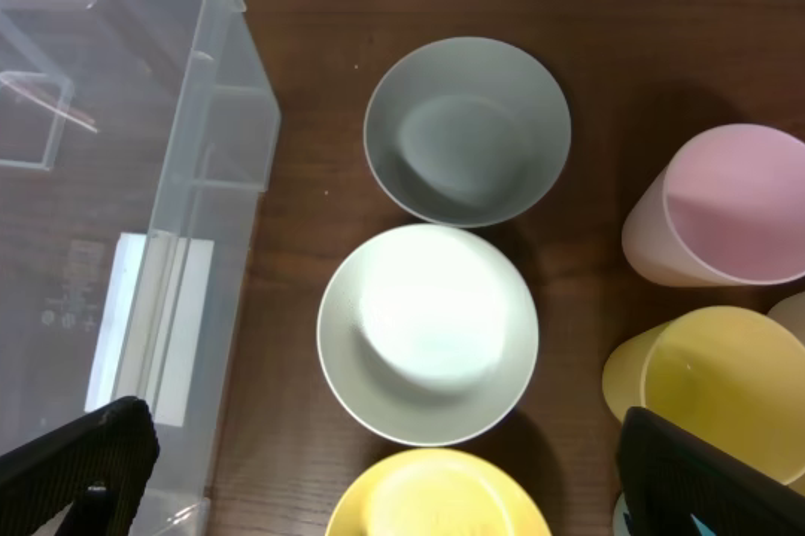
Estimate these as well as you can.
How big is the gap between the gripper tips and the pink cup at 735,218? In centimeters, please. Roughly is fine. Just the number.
28
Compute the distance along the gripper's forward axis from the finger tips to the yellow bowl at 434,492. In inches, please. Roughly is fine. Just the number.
5
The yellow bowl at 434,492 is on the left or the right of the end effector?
right
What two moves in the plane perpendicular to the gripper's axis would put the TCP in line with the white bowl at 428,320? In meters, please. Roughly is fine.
right 0.03 / down 0.09
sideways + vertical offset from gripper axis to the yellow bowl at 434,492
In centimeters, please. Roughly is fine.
right 3 / down 17
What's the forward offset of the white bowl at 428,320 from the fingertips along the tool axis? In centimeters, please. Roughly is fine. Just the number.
19
